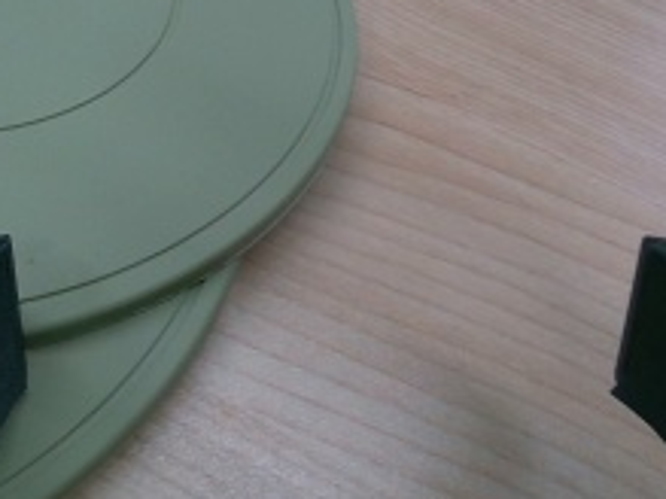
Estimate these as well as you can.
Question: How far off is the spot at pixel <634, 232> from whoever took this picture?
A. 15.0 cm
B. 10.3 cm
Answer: A. 15.0 cm

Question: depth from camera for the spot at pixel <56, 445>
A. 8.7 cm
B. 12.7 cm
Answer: A. 8.7 cm

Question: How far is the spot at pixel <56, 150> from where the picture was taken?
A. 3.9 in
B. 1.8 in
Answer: A. 3.9 in

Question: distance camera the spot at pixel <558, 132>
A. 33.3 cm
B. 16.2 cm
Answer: B. 16.2 cm

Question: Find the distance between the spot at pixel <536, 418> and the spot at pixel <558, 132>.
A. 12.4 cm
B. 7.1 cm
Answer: B. 7.1 cm

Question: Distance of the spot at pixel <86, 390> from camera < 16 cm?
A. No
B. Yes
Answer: B. Yes

